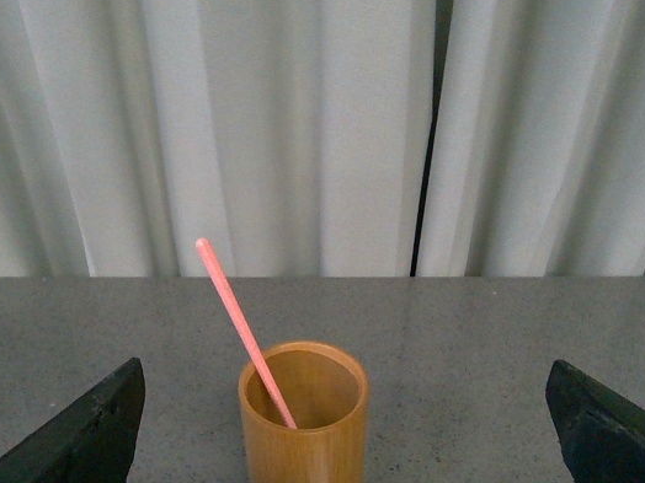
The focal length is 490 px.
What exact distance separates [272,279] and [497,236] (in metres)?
0.312

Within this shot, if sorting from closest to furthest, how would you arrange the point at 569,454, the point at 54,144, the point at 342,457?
the point at 569,454 → the point at 342,457 → the point at 54,144

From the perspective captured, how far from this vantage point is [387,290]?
64.2cm

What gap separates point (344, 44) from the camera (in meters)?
0.525

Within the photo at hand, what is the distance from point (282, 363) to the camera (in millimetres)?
337

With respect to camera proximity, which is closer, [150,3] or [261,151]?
[150,3]

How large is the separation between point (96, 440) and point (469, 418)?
43.3 cm

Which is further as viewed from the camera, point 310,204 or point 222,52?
point 310,204

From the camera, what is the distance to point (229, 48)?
51.8 cm

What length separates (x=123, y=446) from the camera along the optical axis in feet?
0.282

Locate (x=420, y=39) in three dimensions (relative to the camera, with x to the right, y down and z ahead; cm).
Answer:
(10.2, -21.1, 52.7)

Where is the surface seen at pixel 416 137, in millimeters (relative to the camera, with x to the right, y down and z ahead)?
(110, -122, 587)

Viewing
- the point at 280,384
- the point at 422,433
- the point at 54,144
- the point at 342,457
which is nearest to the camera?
the point at 342,457

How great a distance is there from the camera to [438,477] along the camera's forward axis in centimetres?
39.3

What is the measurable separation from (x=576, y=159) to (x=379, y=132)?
23.9cm

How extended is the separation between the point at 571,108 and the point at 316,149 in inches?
11.43

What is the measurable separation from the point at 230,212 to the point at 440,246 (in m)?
0.277

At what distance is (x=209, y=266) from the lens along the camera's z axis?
30.4 cm

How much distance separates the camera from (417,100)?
0.563m

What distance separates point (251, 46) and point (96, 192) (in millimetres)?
261

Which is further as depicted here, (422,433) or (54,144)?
(54,144)

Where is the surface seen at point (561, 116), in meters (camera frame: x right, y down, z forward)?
(0.271, -0.142, 0.574)

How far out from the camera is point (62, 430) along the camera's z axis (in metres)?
0.073
